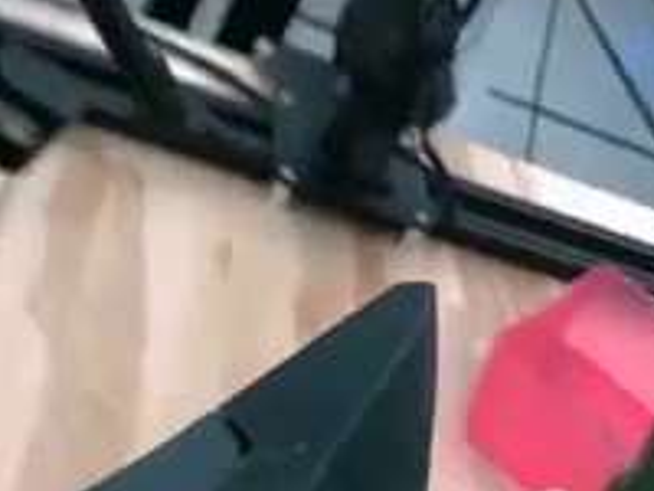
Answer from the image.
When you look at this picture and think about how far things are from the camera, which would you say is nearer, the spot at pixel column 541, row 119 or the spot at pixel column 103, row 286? the spot at pixel column 103, row 286
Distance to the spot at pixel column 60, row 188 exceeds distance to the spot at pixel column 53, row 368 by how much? 117 millimetres
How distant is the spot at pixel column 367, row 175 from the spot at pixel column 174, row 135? 142 millimetres
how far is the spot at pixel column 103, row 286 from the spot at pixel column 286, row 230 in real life 156 millimetres
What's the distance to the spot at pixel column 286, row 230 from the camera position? 761 millimetres
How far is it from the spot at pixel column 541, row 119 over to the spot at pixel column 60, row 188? 2902 millimetres
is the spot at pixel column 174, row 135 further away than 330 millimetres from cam yes
